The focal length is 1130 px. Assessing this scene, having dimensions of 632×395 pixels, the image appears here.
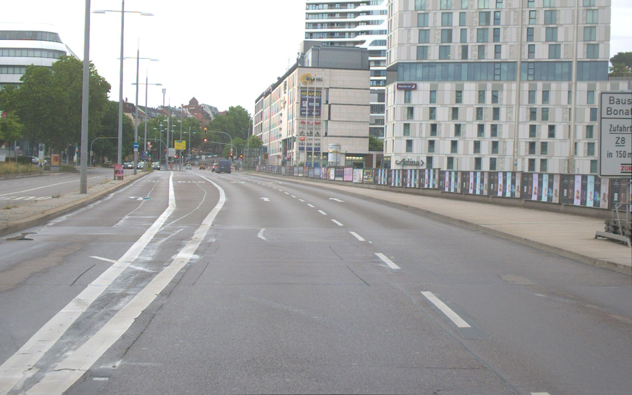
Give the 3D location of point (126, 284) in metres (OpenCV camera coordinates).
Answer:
(-2.33, 1.13, 14.02)

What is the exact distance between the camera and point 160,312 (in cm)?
1142

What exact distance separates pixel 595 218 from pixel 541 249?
9285 mm

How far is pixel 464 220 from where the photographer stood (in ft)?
98.7

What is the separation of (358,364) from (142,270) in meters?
8.18

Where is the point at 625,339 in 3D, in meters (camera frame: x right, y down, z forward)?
(2.76, 1.28, 9.97)

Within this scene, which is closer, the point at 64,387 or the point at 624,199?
the point at 64,387

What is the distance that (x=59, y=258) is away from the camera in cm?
1754

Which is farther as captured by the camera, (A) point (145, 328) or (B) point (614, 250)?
(B) point (614, 250)

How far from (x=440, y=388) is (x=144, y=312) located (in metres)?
4.42

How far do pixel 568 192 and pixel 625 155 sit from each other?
12.8 m

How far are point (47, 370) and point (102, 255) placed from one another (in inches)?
401

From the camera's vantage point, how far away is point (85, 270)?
15.6 meters

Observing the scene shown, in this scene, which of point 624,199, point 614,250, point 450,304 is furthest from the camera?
point 624,199

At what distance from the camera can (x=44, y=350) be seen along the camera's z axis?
914 cm

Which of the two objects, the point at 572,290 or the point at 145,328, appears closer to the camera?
the point at 145,328

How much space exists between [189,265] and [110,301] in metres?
4.22

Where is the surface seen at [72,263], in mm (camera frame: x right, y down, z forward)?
(-3535, 1025, 16528)

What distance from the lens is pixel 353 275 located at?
15.4m

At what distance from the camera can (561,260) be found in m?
18.3

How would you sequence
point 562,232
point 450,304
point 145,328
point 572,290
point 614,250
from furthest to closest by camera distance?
point 562,232, point 614,250, point 572,290, point 450,304, point 145,328

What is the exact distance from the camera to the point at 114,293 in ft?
43.8

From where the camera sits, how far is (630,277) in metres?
15.5
